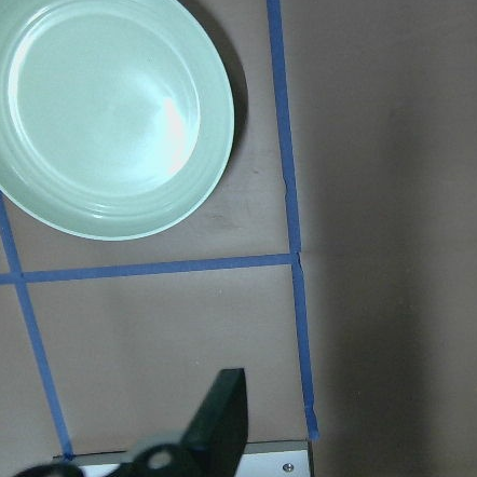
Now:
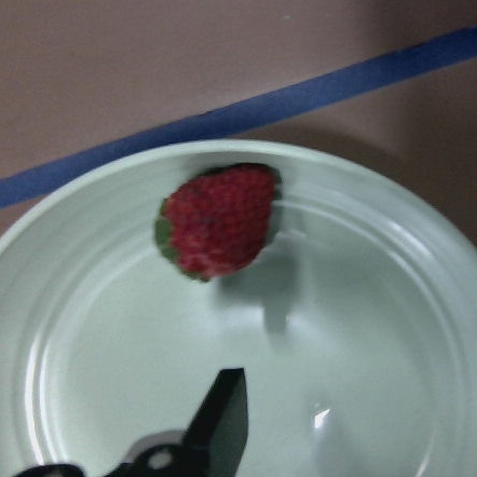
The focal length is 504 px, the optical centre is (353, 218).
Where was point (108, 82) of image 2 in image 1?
out of view
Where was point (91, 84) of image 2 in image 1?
out of view
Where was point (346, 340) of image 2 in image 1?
[150, 77]
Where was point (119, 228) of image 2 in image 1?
out of view
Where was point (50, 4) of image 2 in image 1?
out of view
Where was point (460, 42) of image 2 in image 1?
out of view
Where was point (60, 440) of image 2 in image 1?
out of view
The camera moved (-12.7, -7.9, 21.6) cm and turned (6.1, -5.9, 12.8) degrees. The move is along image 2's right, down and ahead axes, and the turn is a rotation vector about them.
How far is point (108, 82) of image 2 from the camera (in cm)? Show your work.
In image 1: out of view, so can't triangulate
Estimated depth: about 16.8 cm
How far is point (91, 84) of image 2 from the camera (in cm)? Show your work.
In image 1: out of view, so can't triangulate
Estimated depth: about 16.8 cm
